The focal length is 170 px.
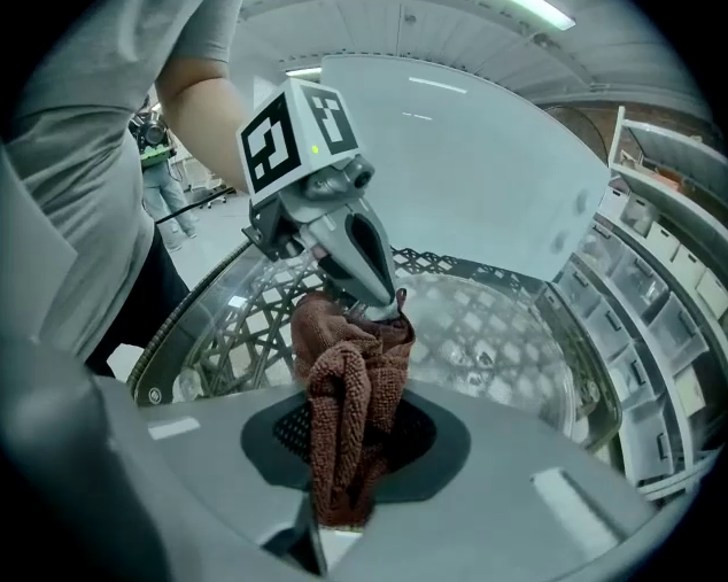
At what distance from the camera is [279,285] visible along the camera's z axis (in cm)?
21.0

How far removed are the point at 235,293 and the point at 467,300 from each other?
1.021 feet

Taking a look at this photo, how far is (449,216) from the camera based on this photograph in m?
0.21

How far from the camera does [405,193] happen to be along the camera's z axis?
7.86 inches

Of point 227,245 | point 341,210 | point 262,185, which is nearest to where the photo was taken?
point 262,185

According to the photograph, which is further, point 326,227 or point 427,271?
point 427,271

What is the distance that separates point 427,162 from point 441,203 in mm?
56

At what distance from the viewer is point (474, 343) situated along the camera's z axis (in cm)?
17.6

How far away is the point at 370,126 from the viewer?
0.15m

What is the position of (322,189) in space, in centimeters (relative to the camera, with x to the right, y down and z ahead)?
(-3.1, -7.5, 11.6)

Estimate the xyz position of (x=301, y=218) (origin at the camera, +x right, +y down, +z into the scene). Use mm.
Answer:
(-46, -53, 116)

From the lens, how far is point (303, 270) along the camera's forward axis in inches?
9.26

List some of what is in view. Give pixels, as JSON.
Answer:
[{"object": "plate", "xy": [502, 332]}, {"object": "cloth", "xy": [340, 388]}]

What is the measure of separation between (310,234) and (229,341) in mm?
140

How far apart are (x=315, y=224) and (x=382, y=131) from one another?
0.14m

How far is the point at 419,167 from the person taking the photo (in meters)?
0.17

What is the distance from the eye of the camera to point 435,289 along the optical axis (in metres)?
0.23

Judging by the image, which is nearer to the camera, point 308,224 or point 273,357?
point 308,224
